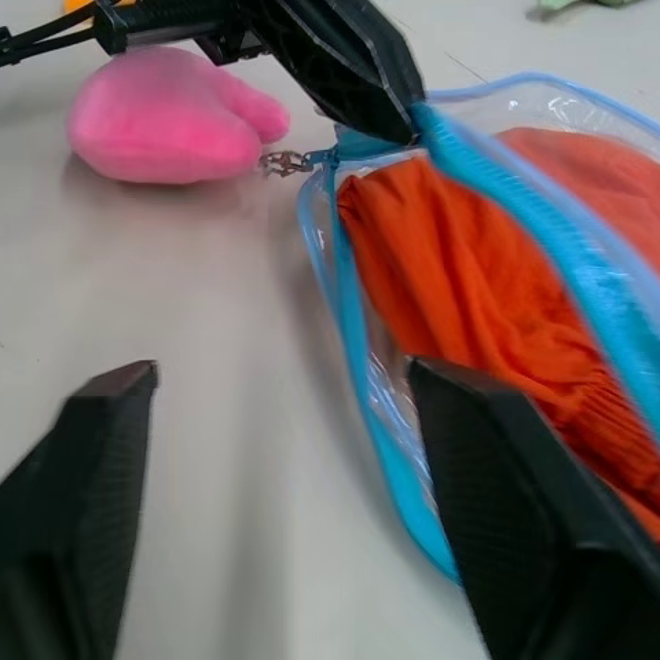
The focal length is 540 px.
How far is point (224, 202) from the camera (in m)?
0.271
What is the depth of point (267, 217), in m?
0.267
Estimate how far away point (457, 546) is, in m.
0.079
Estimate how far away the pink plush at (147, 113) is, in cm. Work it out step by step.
Real size ≈ 8.0 cm
Opposite edges: (87, 80), (249, 170)
Apparent size = √((249 − 87)² + (170 − 80)²) = 185 px
Distance from the camera = focal length × real size / apparent size = 540 × 8.0 / 185 = 23.4 cm
